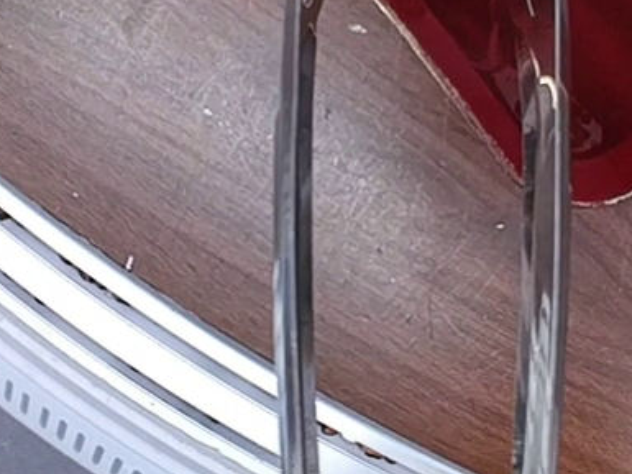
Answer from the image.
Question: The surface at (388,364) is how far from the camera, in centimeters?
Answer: Estimated at 19.8 centimeters.

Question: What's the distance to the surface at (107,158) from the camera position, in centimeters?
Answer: The depth is 19.0 centimeters.

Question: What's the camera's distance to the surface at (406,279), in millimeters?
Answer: The depth is 182 millimeters.

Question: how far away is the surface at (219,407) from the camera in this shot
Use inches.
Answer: 8.8 inches, roughly.

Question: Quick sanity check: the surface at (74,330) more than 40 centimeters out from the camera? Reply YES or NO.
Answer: NO.

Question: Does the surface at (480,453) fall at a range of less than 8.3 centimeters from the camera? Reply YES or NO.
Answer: NO.

